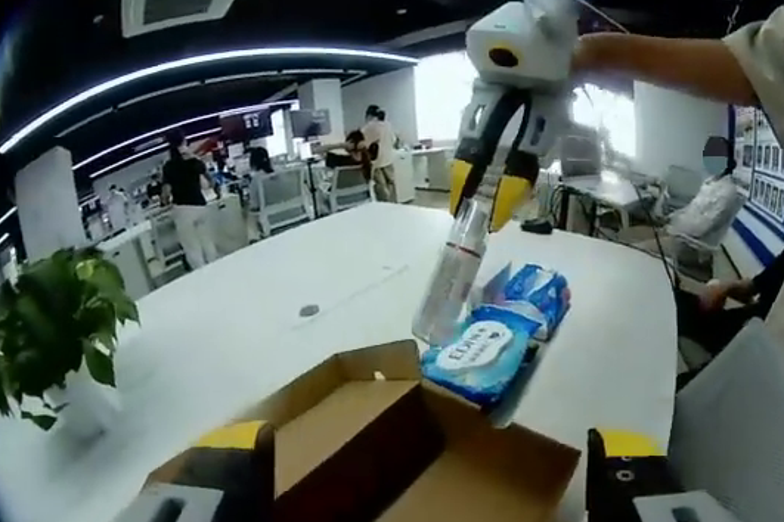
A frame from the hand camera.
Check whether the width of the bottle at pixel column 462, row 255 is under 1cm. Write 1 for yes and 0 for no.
0
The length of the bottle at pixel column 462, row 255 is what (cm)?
12.0
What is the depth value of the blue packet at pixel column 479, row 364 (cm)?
33.8
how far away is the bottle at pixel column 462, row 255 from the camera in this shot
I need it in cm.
23.9
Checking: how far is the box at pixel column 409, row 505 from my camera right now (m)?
0.236
